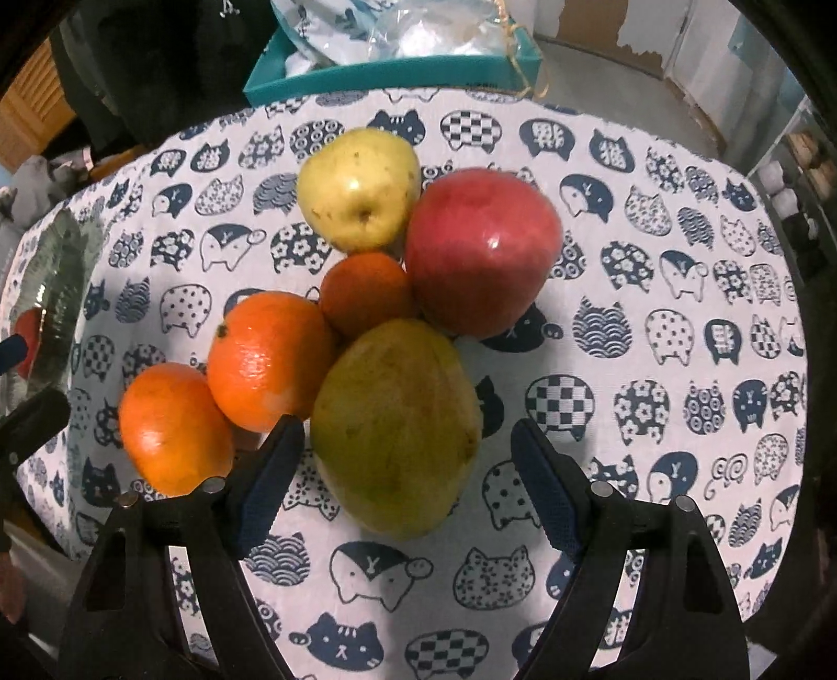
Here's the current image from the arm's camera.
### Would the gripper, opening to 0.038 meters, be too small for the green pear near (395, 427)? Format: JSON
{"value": true}

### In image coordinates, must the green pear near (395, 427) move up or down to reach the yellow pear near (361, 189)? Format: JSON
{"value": "up"}

